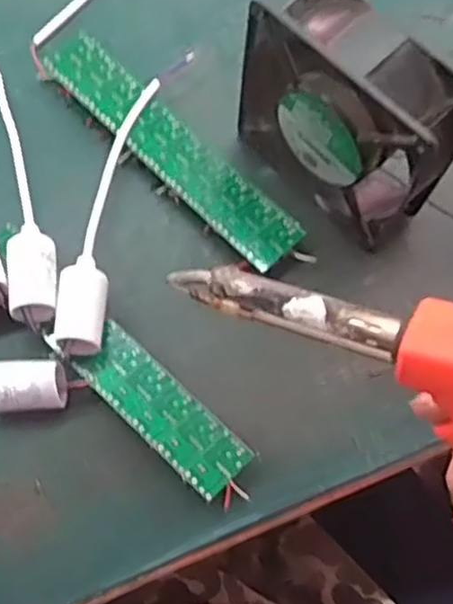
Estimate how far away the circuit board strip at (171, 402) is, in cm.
39.7
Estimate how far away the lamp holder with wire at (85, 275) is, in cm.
42.0
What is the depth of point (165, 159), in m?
0.439
